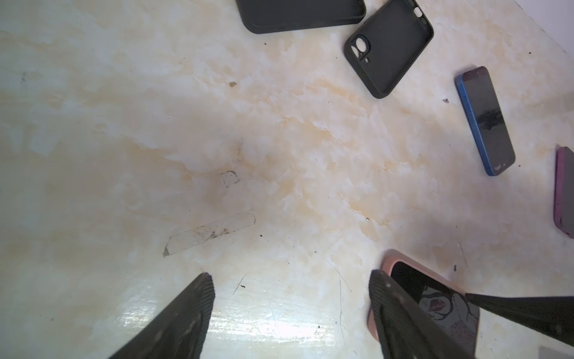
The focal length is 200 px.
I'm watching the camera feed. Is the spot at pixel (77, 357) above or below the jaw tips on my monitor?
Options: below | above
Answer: below
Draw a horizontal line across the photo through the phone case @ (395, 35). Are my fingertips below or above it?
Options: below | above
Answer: below
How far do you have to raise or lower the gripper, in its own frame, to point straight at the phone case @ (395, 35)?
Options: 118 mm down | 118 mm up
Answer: 118 mm up
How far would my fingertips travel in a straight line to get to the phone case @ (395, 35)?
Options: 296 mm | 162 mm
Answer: 296 mm
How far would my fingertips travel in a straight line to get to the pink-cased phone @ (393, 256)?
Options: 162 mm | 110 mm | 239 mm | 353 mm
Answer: 162 mm
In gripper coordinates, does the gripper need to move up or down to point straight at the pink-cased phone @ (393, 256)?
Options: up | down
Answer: down
